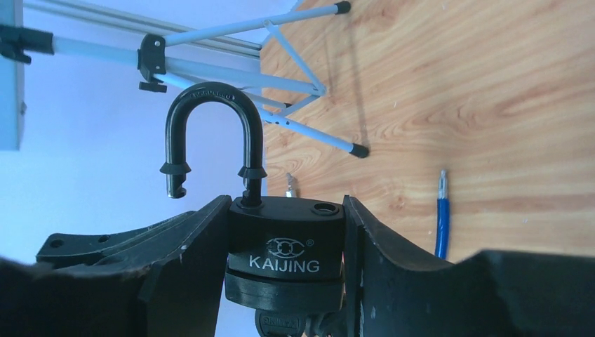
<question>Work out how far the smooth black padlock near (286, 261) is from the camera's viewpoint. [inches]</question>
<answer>About 4.7 in.</answer>
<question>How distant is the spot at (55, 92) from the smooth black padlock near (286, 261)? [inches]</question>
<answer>Approximately 28.4 in.</answer>
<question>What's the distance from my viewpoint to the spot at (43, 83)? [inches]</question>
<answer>23.9 in or so.</answer>
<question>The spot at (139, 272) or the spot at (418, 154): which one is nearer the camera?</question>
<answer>The spot at (139, 272), I think.</answer>
